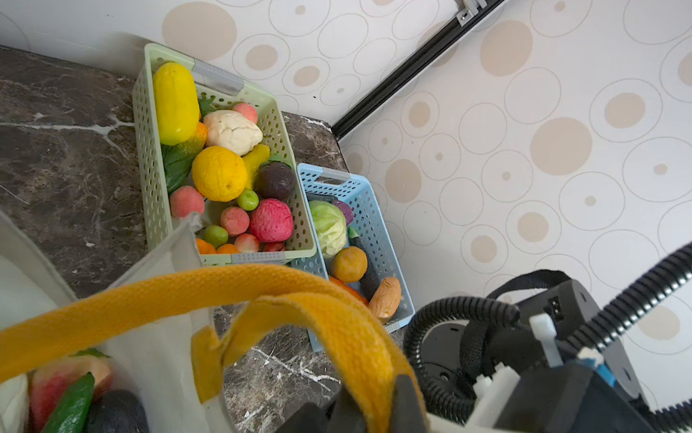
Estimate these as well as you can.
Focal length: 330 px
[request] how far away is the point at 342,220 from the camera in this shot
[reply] 579 mm.
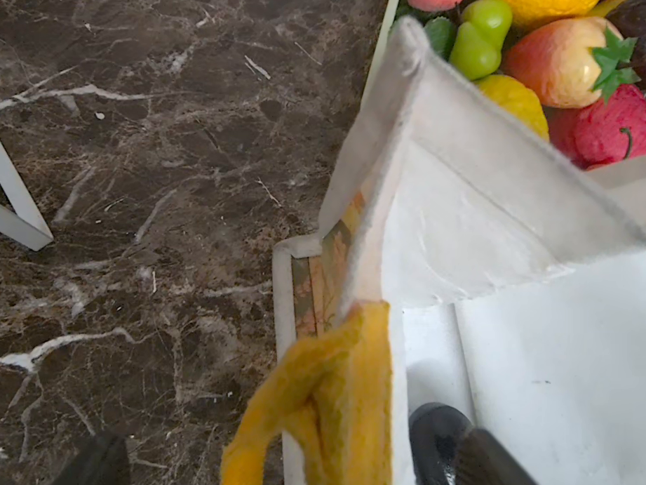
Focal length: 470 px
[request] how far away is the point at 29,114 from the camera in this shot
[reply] 306 mm.
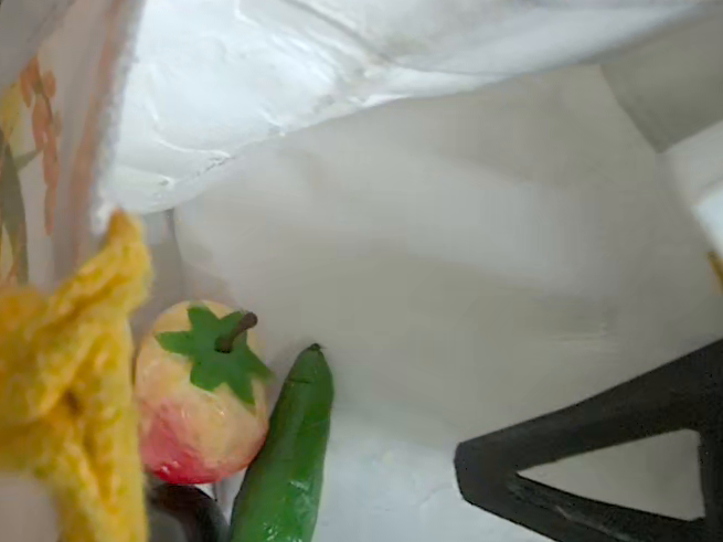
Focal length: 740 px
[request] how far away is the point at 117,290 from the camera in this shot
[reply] 81 mm.
